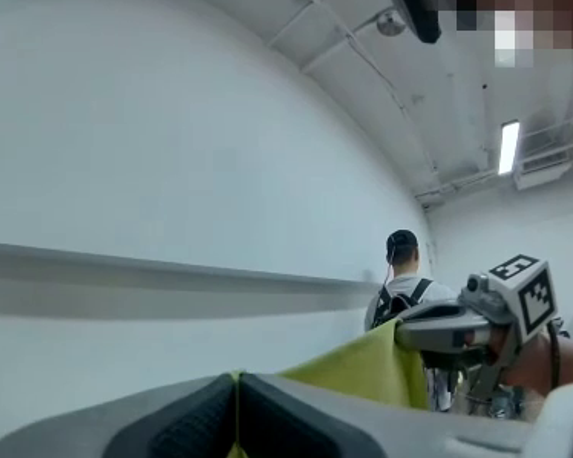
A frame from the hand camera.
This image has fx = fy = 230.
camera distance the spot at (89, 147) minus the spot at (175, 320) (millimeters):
-182
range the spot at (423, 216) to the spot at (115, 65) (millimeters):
4593
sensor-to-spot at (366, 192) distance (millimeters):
1809
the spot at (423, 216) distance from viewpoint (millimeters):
4044
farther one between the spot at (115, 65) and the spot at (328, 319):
spot at (328, 319)
